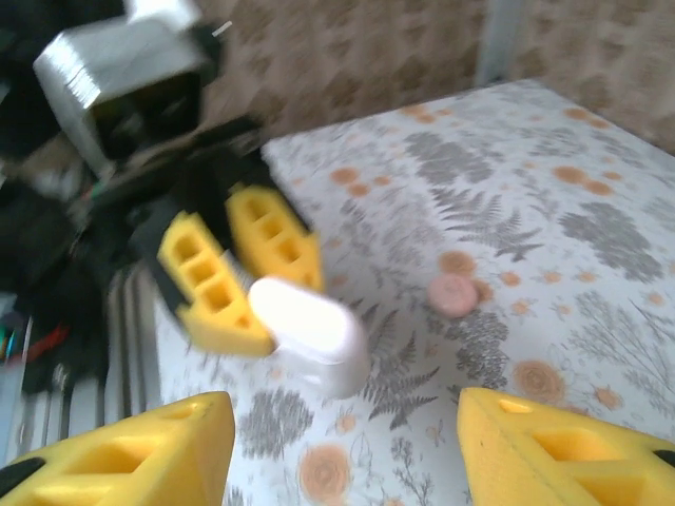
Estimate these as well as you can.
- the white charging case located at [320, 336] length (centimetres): 5.8
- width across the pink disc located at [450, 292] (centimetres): 4.8
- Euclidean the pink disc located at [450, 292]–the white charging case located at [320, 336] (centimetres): 27.6
